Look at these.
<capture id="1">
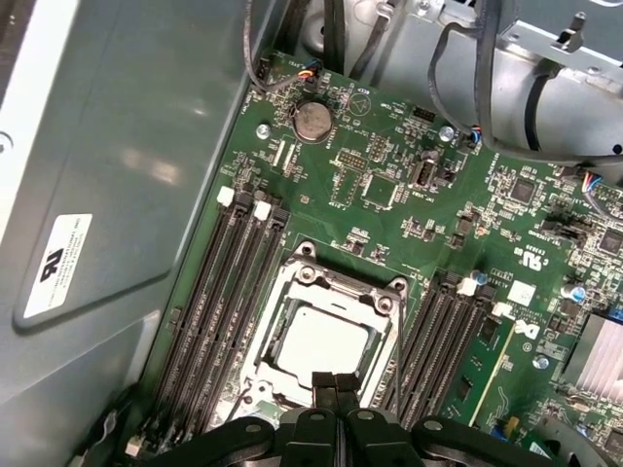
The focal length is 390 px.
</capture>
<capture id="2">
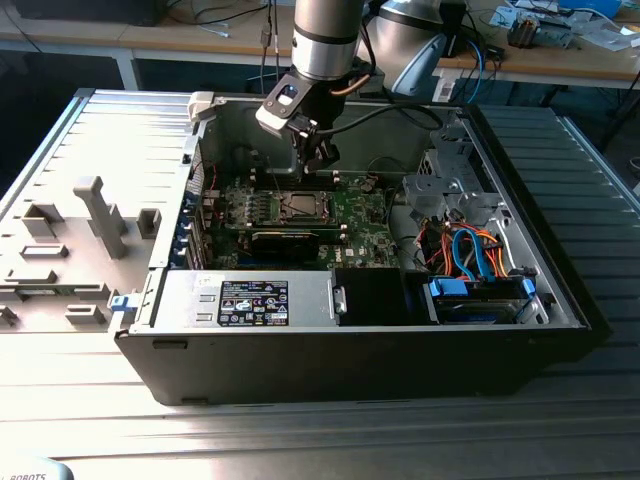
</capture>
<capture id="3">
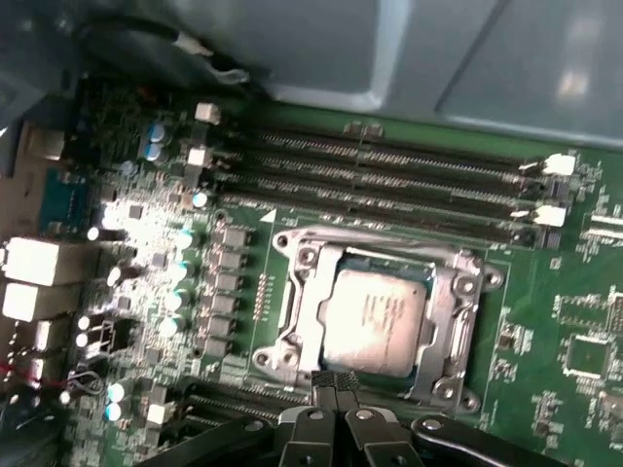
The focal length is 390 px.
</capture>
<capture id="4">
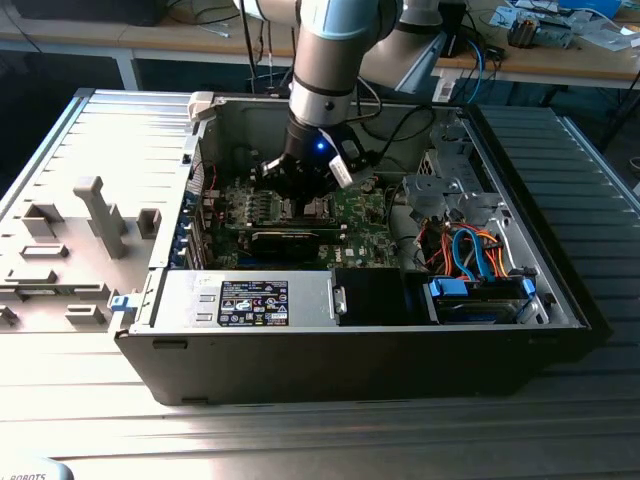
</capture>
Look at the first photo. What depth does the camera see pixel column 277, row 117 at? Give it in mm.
212 mm, roughly.
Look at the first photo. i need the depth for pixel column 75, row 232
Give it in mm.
I'd say 110 mm.
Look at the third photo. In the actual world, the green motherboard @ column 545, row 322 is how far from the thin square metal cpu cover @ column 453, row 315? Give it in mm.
Around 41 mm, point to point.
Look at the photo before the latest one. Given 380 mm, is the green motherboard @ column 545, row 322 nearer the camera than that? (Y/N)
Y.
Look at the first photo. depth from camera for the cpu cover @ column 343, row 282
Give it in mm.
Approximately 213 mm.
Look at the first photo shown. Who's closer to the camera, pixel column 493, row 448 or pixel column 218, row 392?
Pixel column 493, row 448 is the nearer one.
